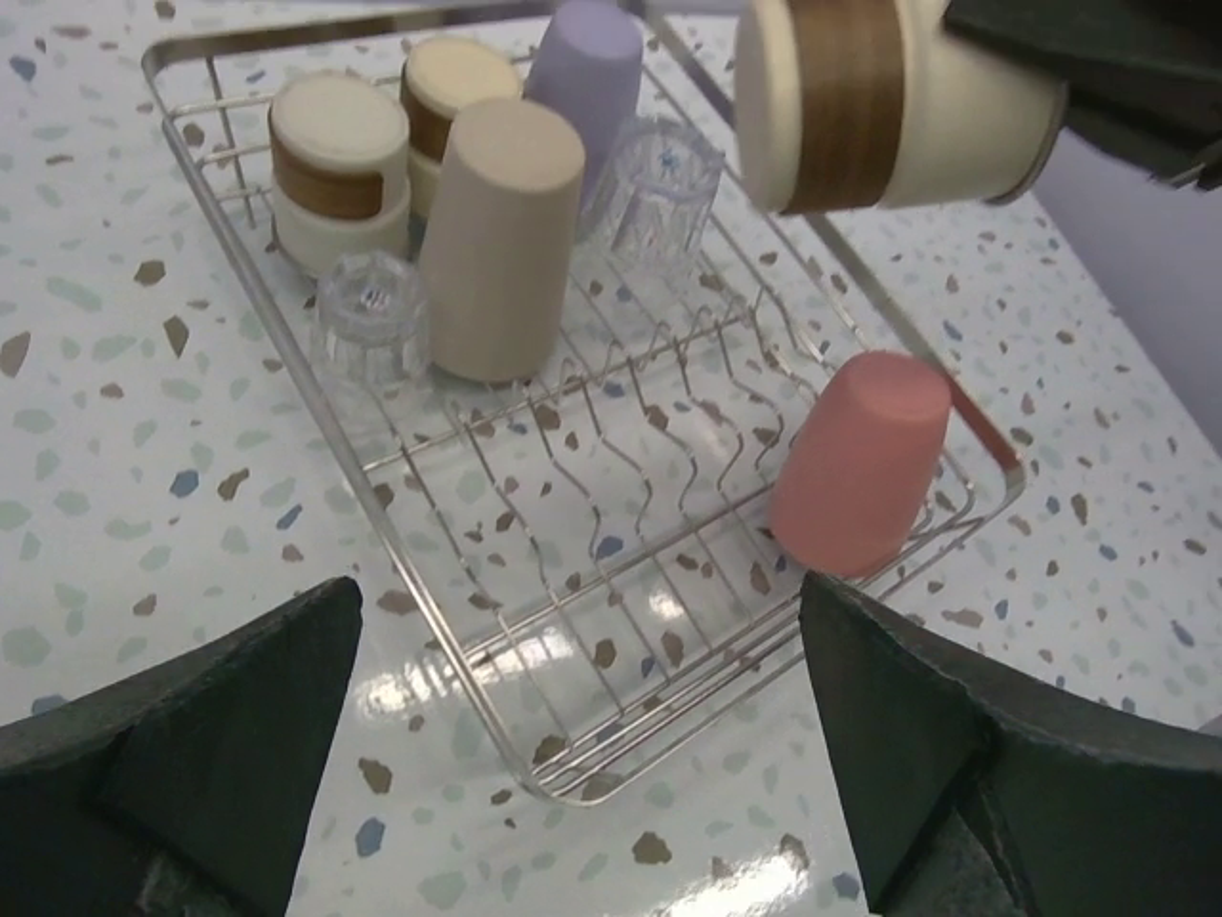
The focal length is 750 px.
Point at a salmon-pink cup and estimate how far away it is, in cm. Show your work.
Location: (860, 469)
Edges: (798, 434), (925, 492)
Apparent size = sqrt((925 - 798)^2 + (492 - 434)^2) = 140 px
True size: about 6.8 cm
Depth = focal length * true size / apparent size = 750 * 6.8 / 140 = 36.4 cm
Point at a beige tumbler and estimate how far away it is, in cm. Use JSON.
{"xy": [503, 220], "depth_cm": 32.9}
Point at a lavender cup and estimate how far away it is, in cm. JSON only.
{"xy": [583, 75], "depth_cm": 41.8}
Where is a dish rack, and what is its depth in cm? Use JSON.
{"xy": [569, 516], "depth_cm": 42.9}
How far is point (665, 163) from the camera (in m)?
0.413
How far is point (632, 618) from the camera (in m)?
0.412
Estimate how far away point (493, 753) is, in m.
0.361
